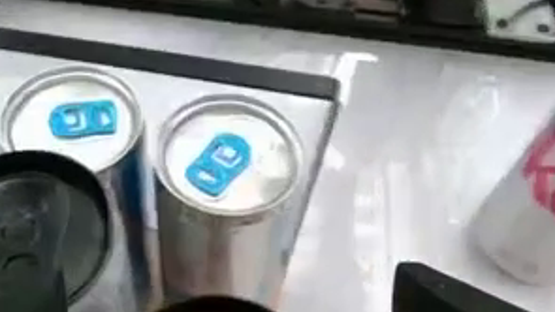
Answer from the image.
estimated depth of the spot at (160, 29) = 49.5cm.
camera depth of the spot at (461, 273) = 39.8cm.
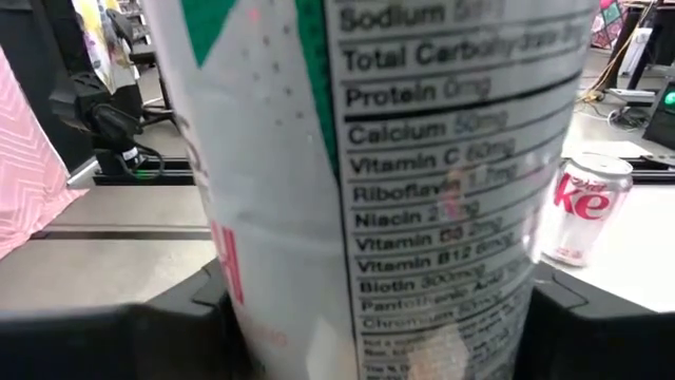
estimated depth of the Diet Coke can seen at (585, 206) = 35.6cm.
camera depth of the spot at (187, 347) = 5.0cm.
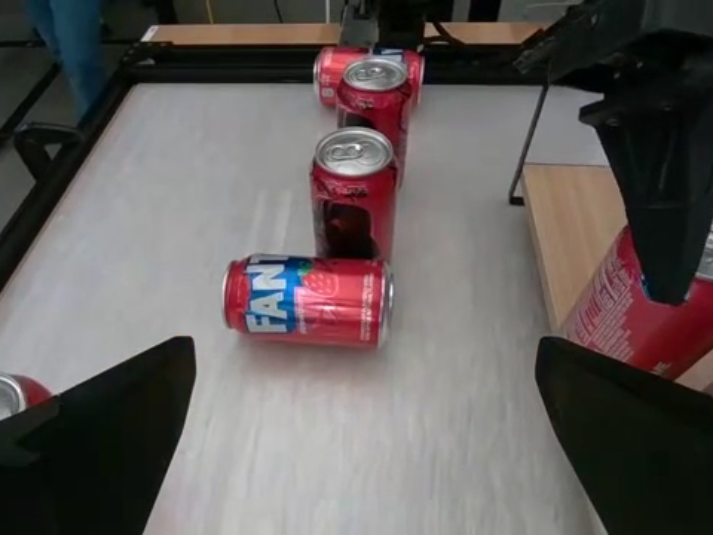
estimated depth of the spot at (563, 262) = 38.1cm.
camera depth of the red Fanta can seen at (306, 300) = 33.5cm.
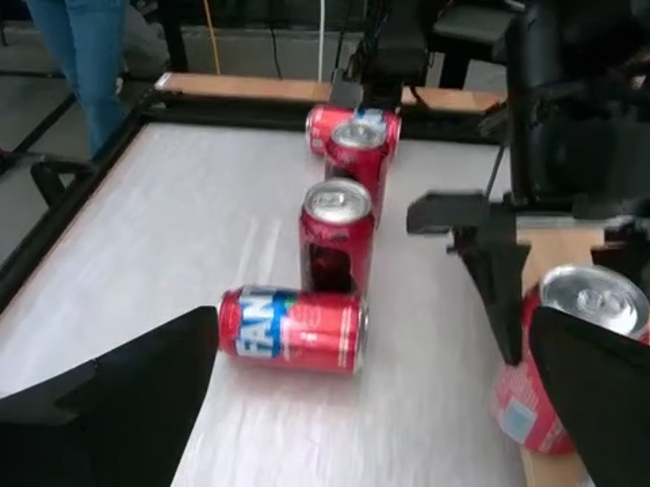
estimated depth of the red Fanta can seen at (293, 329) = 34.4cm.
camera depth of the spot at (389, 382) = 37.7cm.
